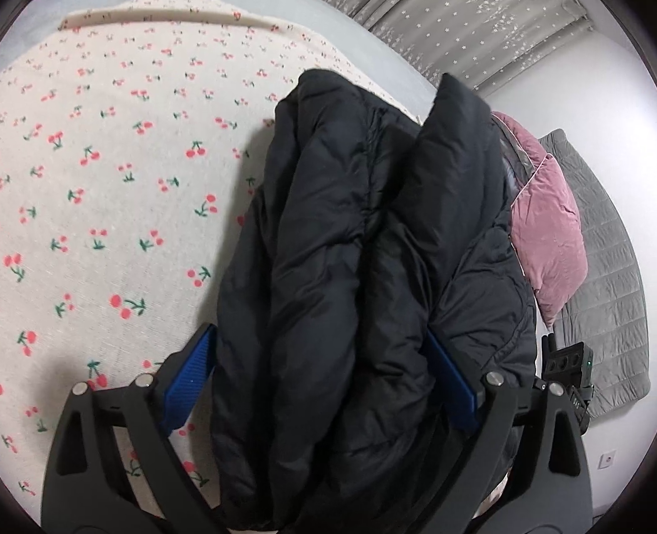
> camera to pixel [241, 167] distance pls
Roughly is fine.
Pixel [241, 167] sits about 16 centimetres away.
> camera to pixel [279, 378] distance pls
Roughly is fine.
Pixel [279, 378] sits about 8 centimetres away.
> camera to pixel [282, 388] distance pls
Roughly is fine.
Pixel [282, 388] sits about 8 centimetres away.
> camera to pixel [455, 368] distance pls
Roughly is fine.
Pixel [455, 368] sits about 8 centimetres away.
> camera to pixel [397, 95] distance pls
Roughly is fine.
Pixel [397, 95] sits about 49 centimetres away.
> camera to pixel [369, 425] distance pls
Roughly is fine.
Pixel [369, 425] sits about 8 centimetres away.
